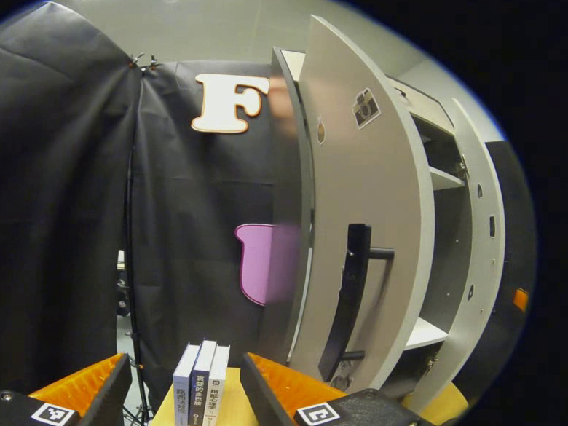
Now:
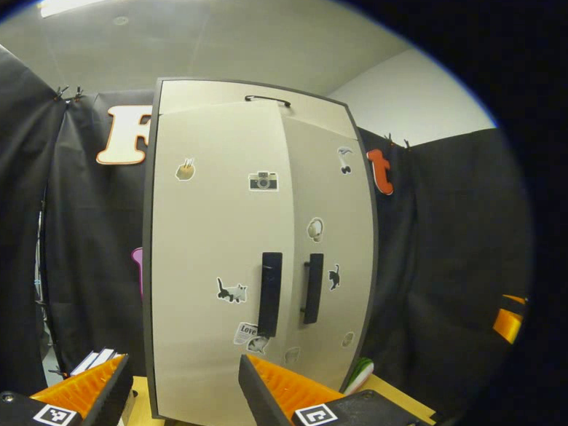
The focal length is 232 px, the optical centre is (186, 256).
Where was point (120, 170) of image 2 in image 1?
[220, 138]
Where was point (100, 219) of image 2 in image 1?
[198, 192]
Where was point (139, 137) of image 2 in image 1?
[237, 106]
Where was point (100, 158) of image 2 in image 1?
[195, 125]
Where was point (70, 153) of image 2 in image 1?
[155, 119]
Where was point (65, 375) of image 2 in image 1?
[139, 365]
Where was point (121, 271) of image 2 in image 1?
[220, 250]
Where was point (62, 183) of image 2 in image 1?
[150, 150]
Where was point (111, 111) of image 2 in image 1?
[199, 79]
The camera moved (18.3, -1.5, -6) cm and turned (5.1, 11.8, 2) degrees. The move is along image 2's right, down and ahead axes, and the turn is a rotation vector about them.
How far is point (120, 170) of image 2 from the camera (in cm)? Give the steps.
In image 1: (220, 138)
Lens distortion: too large to triangulate
Estimated depth ≈ 73.0 cm
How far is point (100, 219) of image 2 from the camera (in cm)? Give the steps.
In image 1: (198, 192)
Lens distortion: too large to triangulate
Estimated depth ≈ 75.2 cm
